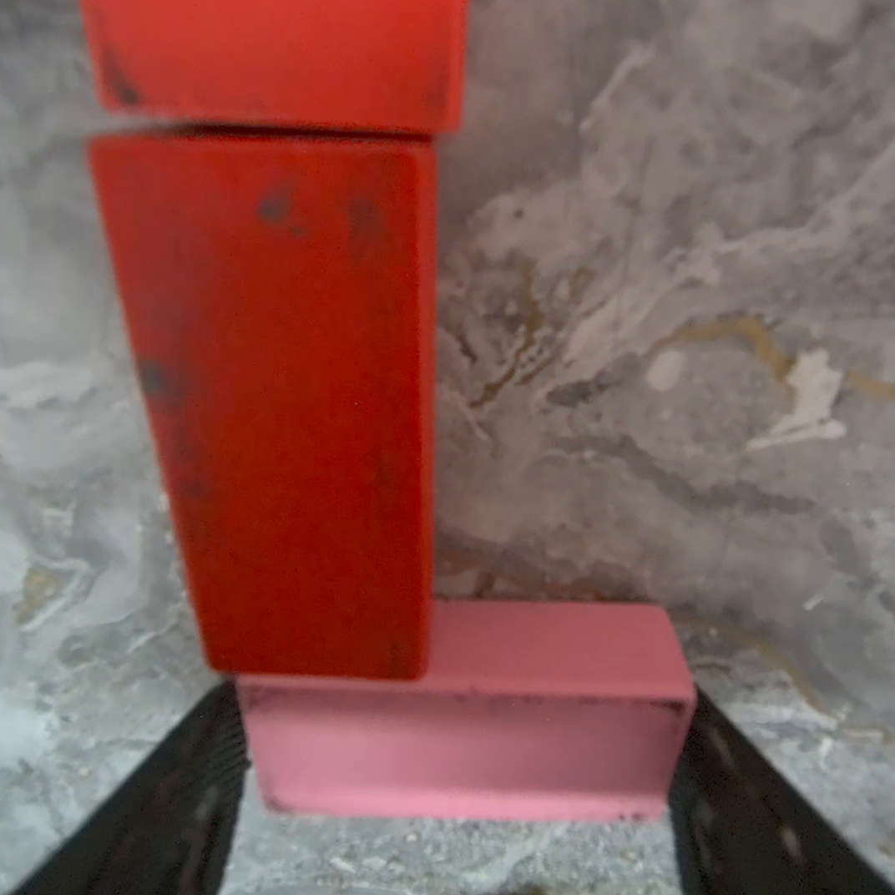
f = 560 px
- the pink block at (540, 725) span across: 3.0 cm
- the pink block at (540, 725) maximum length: 6.0 cm
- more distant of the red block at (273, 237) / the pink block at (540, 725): the pink block
